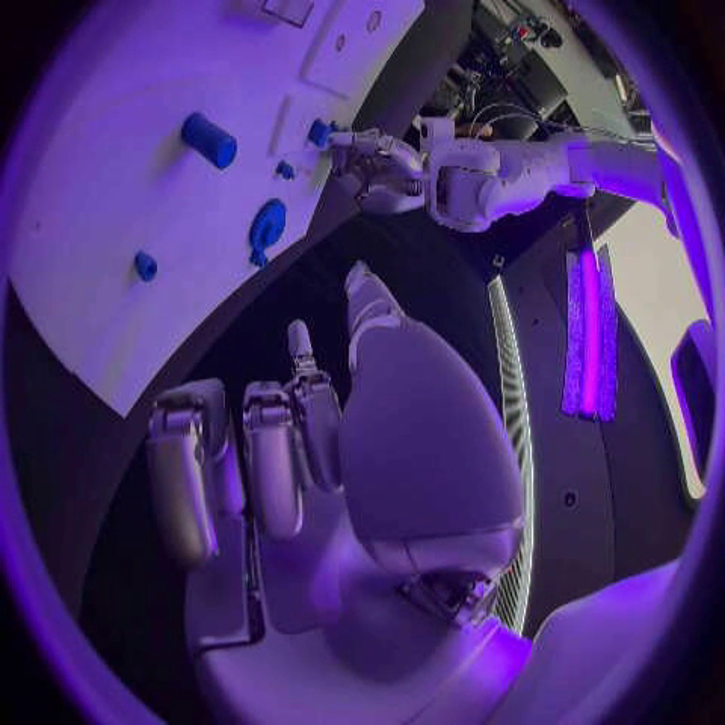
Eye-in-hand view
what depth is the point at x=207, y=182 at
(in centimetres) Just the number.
11.0
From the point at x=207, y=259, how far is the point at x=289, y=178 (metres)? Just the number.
0.118
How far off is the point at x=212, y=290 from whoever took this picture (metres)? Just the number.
0.206
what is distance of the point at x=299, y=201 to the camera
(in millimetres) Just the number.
279
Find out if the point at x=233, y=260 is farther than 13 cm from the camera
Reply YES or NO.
YES.
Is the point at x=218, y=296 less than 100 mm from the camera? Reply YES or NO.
NO.
